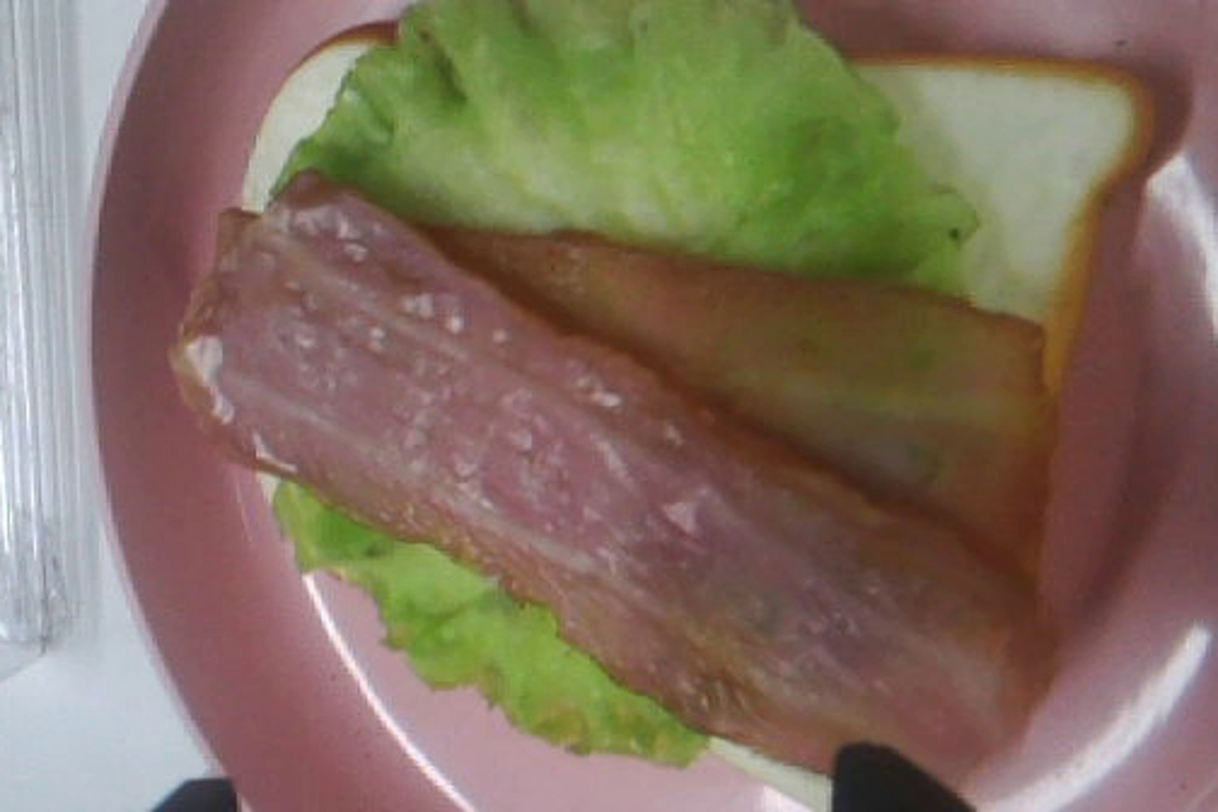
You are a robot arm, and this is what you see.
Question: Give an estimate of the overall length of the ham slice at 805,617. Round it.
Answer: approx. 13 centimetres

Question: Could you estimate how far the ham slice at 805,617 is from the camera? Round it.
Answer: approx. 16 centimetres

